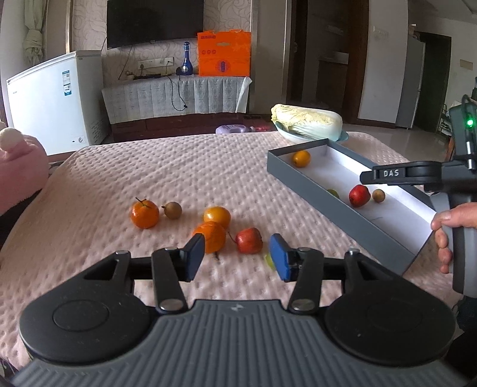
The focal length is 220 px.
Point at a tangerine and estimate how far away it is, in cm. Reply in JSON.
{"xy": [144, 213], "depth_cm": 26.9}
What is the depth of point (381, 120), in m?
2.503
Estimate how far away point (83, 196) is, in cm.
32.7
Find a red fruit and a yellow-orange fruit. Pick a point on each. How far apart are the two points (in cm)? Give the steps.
Red fruit: at (249, 240), depth: about 24.0 cm
Yellow-orange fruit: at (217, 216), depth: about 27.4 cm
Gap across the image: about 4.4 cm
Depth gap = 27.4 - 24.0 = 3.4 cm
Distance = sqrt(gap across the image^2 + depth gap^2) = sqrt(4.4^2 + 3.4^2) = 5.6 cm
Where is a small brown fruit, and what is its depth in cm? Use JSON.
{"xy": [379, 195], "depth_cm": 32.4}
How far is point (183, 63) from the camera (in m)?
1.802
